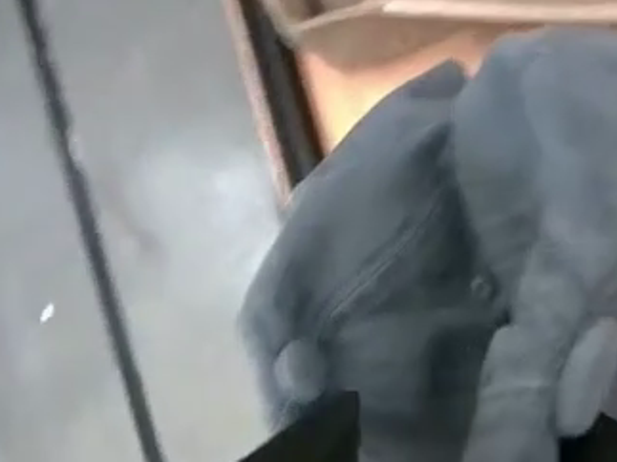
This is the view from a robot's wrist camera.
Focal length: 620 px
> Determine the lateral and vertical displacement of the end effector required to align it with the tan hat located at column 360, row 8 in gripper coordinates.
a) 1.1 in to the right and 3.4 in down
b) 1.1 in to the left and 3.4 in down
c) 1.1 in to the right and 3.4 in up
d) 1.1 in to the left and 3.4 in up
d) 1.1 in to the left and 3.4 in up
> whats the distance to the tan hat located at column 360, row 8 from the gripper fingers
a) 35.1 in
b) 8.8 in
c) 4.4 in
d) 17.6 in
b) 8.8 in
